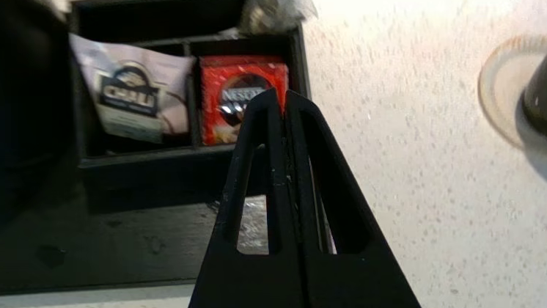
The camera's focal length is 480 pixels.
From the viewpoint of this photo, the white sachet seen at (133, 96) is 33 cm away.
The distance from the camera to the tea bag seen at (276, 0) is 33 cm.
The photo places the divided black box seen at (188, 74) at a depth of 33 cm.
